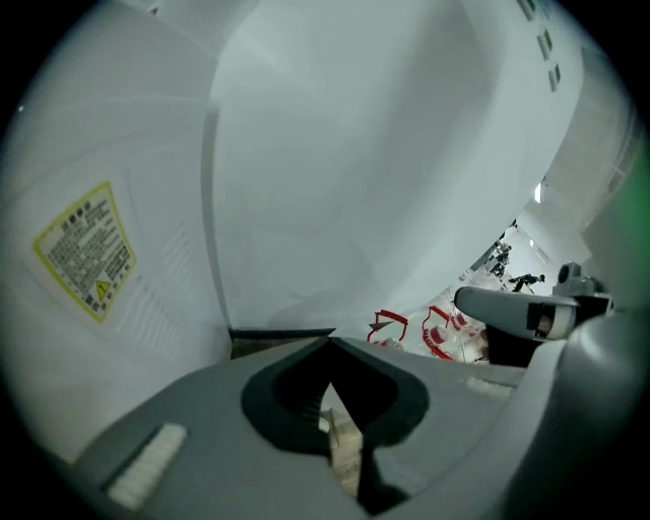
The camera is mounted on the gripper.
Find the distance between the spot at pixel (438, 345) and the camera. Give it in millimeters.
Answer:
395 mm
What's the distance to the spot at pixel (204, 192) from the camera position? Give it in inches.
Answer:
7.0 in
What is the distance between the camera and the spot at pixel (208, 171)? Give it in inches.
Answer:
6.3 in
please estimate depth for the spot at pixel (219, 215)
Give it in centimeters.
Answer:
21.5 cm
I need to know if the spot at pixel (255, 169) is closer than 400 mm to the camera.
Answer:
yes
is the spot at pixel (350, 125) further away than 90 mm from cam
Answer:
yes
